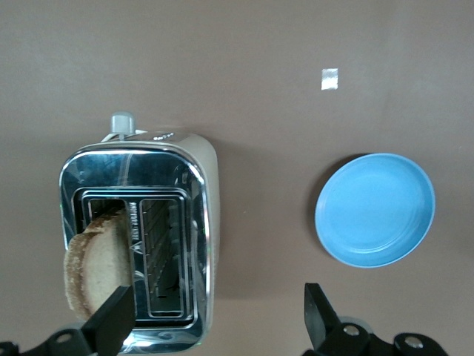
<question>Check whether the blue plate measures more than 9 centimeters from side to side. True or false?</question>
<answer>true</answer>
<question>Which is at a greater distance from the camera, the blue plate or the toaster?</question>
<answer>blue plate</answer>
<question>In the actual world, the blue plate at pixel (375,210) is how far from the toaster at pixel (196,179), in cm?</question>
<answer>34.3</answer>
